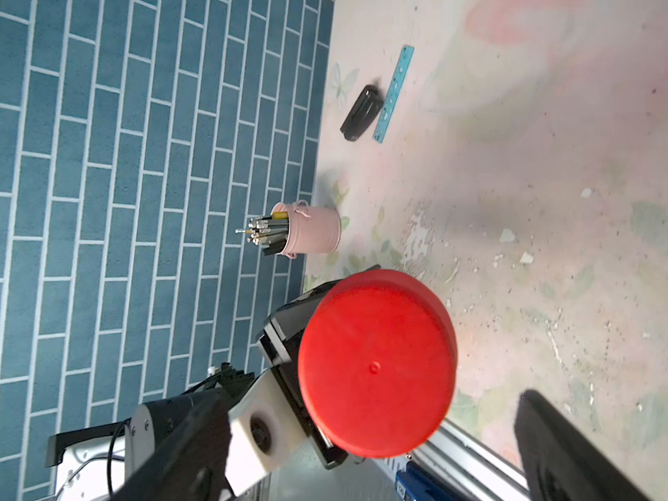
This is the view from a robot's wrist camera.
Q1. Looking at this frame, how far are the fingertips from the red cap, in inches? Roughly is fine. Just the number.
A1. 2

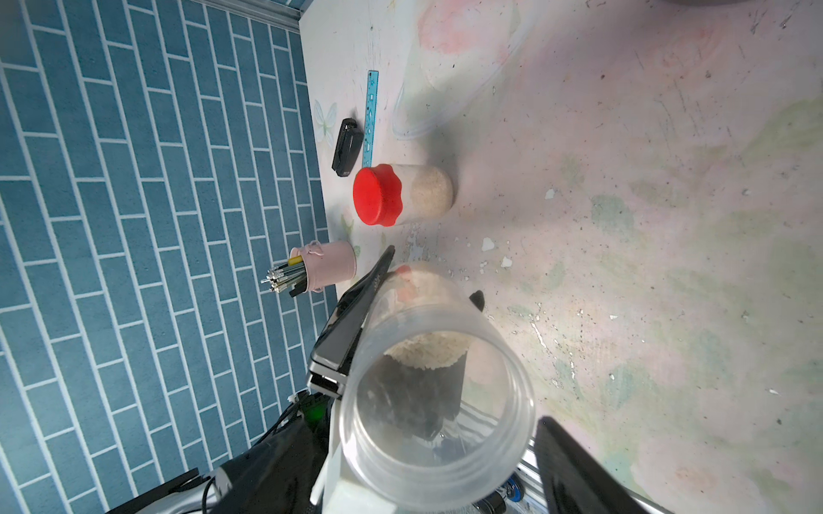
Q2. Looking at this frame, how far are the fingertips from the jar at (401,193), in inches? Roughly is fine. Just the number.
A2. 11

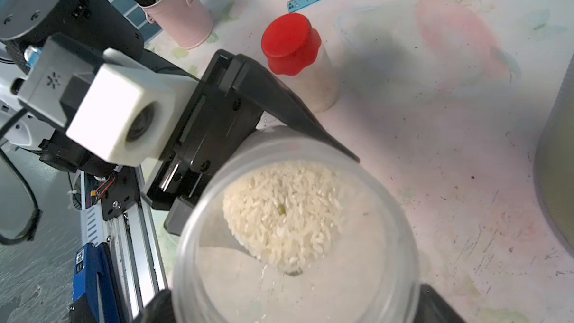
Q3. Looking at this frame, how far are the fingertips from the red cap, in inches? Roughly is fine. Just the number.
A3. 12

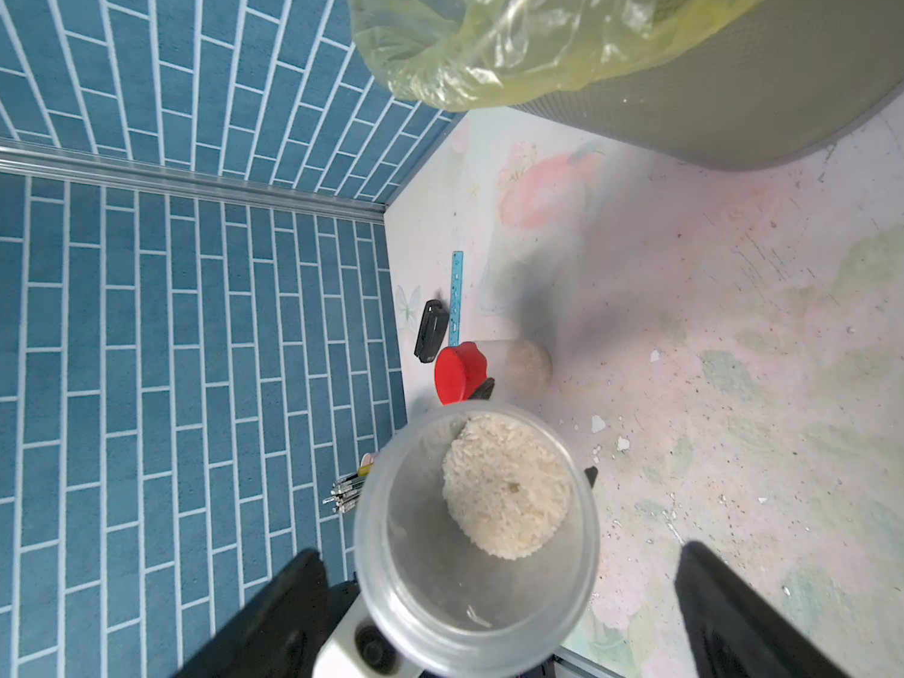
Q4. Looking at this frame, how far are the fingertips from the red cap, in inches? Roughly is fine. Just the number.
A4. 13

